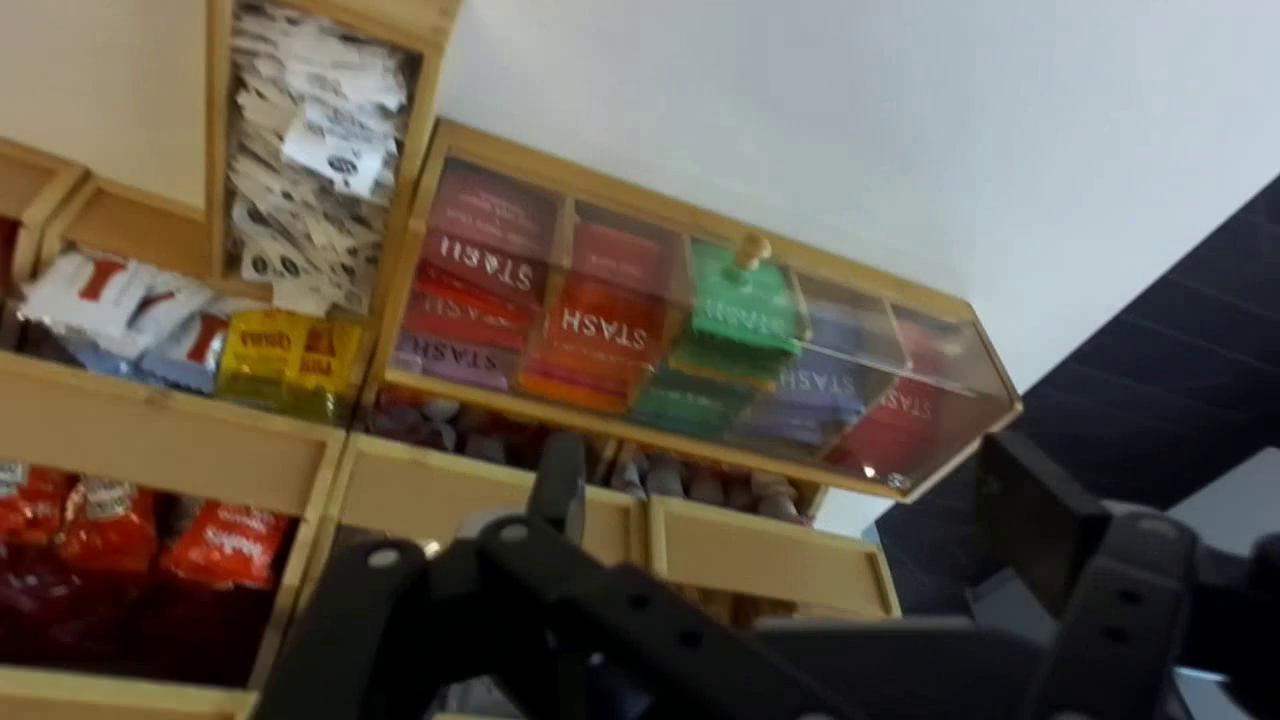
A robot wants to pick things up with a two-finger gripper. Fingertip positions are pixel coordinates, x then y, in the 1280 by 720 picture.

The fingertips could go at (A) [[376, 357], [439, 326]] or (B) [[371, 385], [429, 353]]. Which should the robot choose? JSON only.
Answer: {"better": "B", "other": "finger_hits_object"}

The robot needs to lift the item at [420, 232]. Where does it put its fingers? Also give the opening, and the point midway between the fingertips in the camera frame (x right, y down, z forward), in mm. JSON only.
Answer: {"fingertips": [[363, 383], [426, 347]], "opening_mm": 45, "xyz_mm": [-134, 1, 393]}

